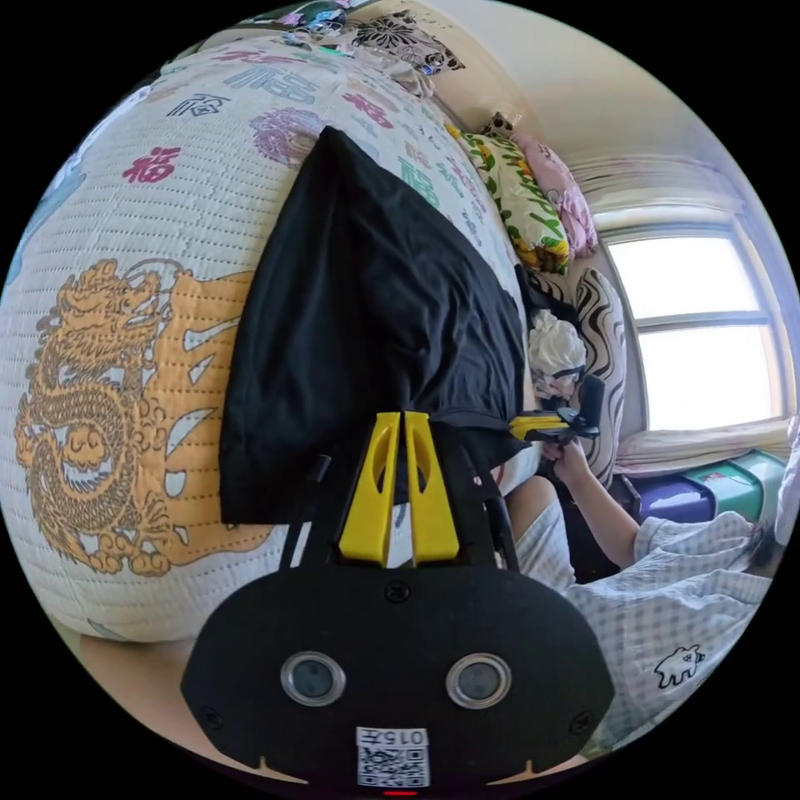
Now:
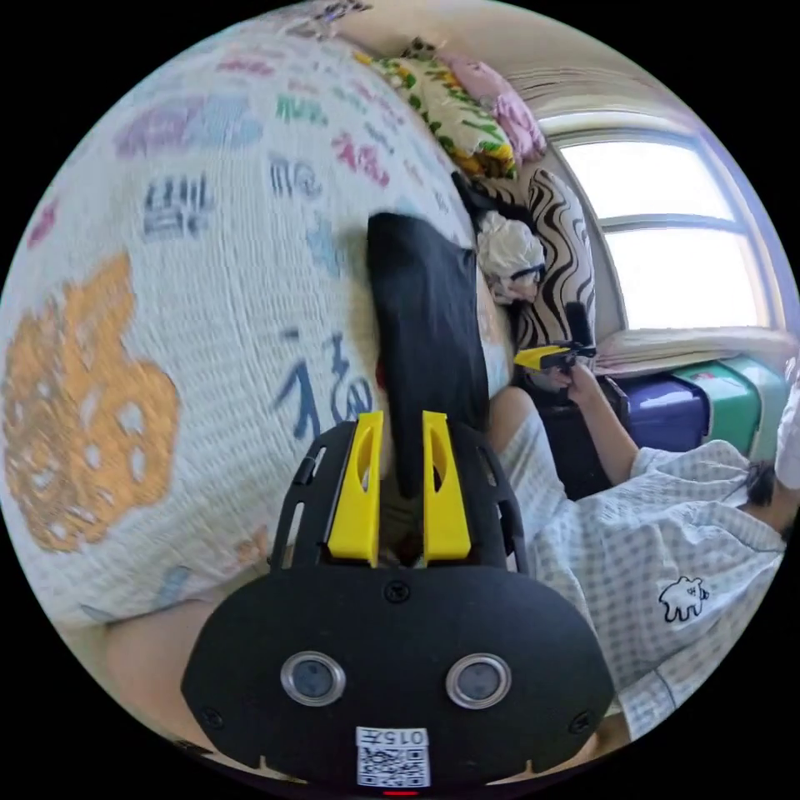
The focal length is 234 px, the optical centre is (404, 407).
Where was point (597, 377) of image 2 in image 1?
[614, 474]
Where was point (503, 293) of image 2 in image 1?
[544, 389]
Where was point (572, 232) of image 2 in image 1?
[612, 335]
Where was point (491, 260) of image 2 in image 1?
[539, 357]
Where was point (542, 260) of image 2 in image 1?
[583, 362]
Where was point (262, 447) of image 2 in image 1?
hidden
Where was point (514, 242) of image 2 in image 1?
[562, 344]
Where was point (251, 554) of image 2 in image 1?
hidden
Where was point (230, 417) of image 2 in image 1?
hidden
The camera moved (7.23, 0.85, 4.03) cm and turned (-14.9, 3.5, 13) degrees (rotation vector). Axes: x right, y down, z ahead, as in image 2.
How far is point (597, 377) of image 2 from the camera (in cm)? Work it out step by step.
In image 1: (614, 474)
Lens distortion: too large to triangulate
Estimated depth ≈ 80.2 cm
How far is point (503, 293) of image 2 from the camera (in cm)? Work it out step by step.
In image 1: (544, 389)
Lens distortion: too large to triangulate
Estimated depth ≈ 60.6 cm
